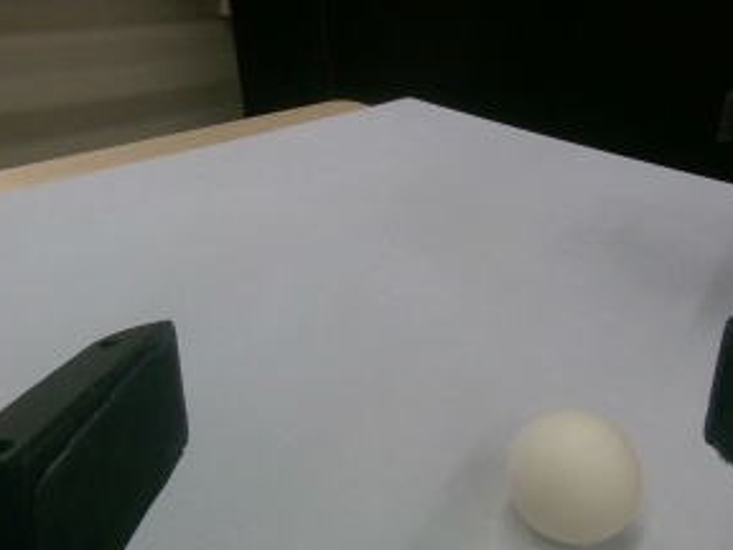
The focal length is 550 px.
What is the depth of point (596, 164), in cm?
48.0
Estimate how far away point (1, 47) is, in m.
1.232
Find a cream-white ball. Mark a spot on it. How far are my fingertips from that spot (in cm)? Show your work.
Where the fingertips would meet: at (436, 342), depth ~ 11.4 cm
Cream-white ball: at (573, 464), depth ~ 16.1 cm
Forward = object depth - fingertip depth = 16.1 - 11.4 = 4.7 cm
Right of the fingertips ~ 4.4 cm
Down from the fingertips ~ 3.9 cm
Distance = sqrt(forward**2 + right**2 + down**2) = sqrt(4.7**2 + 4.4**2 + 3.9**2) = 7.5 cm
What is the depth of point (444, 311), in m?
0.279
